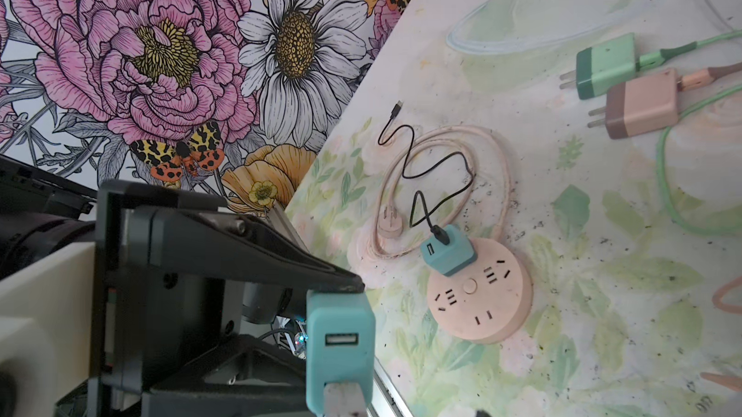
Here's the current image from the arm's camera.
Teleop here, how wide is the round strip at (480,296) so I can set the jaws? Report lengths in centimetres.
10.0 cm.

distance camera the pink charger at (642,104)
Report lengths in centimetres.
26.3 cm.

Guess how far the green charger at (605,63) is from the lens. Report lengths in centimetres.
29.4 cm.

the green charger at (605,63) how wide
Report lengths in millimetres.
45 mm.

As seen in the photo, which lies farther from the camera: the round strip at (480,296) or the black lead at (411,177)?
The black lead.

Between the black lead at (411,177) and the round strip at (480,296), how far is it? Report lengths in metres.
0.206 m.

